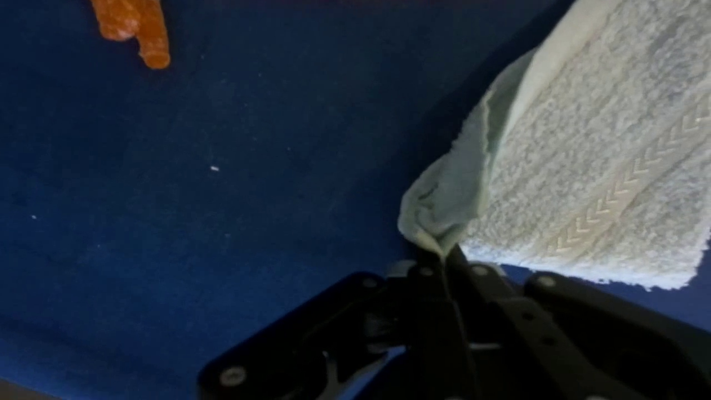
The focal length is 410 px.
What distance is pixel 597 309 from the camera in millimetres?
107

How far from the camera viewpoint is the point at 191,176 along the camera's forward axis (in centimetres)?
15.2

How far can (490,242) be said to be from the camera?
17.5cm

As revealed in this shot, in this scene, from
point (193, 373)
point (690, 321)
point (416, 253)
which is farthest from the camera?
point (690, 321)

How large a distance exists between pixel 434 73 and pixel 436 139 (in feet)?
0.086

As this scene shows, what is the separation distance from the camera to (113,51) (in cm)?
13.9

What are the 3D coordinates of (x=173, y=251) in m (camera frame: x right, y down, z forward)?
(-0.071, 0.019, 0.156)

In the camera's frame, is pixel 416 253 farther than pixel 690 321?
No

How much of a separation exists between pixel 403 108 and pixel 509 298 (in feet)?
0.289

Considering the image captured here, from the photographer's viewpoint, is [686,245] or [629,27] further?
[686,245]

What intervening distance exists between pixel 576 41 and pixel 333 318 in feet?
0.470

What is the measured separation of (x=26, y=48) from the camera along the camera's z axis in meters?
0.133

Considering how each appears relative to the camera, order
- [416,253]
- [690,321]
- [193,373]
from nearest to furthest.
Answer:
[416,253] < [193,373] < [690,321]

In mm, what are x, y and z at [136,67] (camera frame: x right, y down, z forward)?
(-77, -47, 141)

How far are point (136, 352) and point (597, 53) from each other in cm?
21.8

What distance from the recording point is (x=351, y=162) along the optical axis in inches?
6.45

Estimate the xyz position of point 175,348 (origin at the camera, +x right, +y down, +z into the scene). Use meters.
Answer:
(-0.073, 0.059, 0.163)

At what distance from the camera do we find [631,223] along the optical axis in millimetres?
179

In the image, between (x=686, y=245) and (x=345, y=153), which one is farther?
(x=686, y=245)

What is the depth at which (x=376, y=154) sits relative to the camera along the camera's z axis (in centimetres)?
16.6

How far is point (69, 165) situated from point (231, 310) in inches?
3.10

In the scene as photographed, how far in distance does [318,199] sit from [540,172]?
93 millimetres

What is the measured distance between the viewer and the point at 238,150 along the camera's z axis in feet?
0.505
